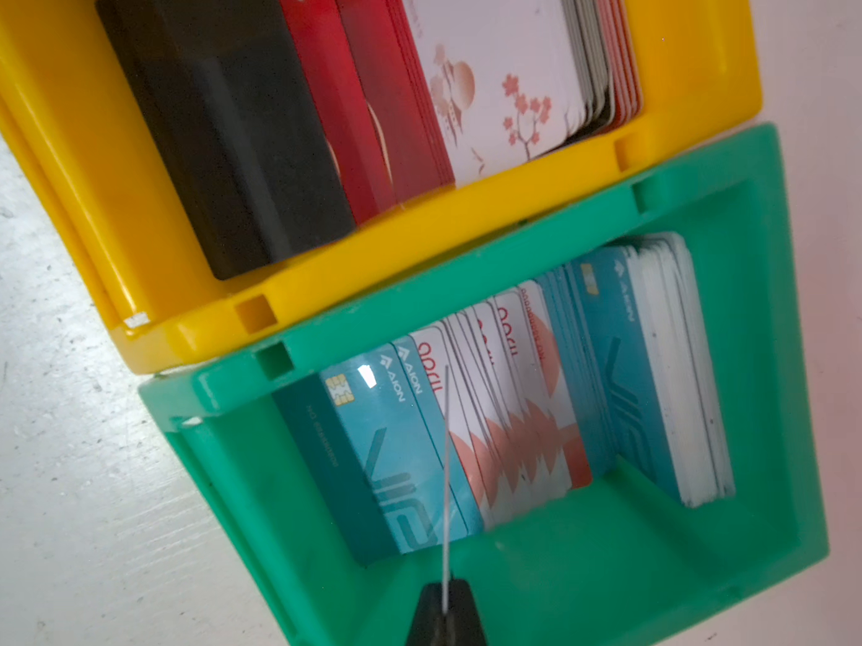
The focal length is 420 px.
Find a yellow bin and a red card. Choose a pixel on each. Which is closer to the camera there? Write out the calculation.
Yellow bin: pixel (30, 47), depth ≈ 10.6 cm
Red card: pixel (348, 98), depth ≈ 15.0 cm
Compare the depths: 10.6 < 15.0
Closer: yellow bin
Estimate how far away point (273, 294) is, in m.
0.09
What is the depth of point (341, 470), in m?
0.17
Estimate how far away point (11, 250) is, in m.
0.15
